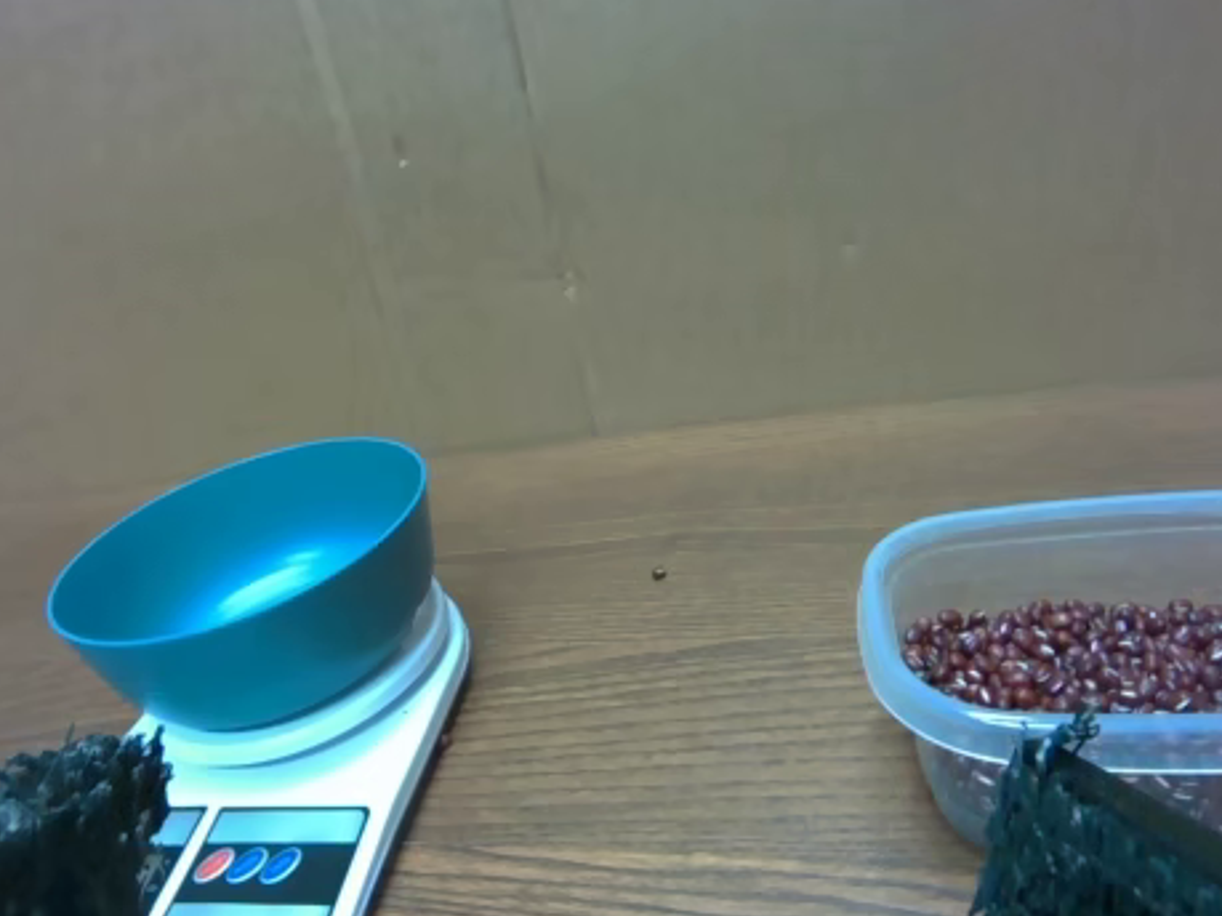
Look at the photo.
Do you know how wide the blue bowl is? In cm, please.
roughly 13.7 centimeters
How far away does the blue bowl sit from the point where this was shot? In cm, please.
Estimated at 31.9 centimeters.
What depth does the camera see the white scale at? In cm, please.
I'd say 34.2 centimeters.
